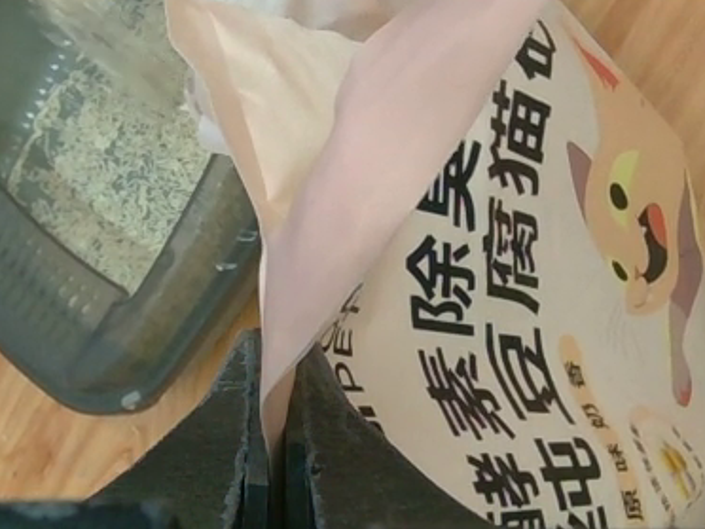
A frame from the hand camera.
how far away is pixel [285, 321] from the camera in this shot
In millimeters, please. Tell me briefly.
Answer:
Relative to the camera, pixel [285, 321] sits at a depth of 117 millimetres.
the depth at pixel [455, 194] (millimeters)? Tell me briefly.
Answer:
The range from the camera to pixel [455, 194] is 198 millimetres.
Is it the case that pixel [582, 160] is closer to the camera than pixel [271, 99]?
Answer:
no
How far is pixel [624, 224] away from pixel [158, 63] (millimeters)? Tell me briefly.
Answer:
The real-world distance between pixel [624, 224] and pixel [158, 63] is approximately 331 millimetres.
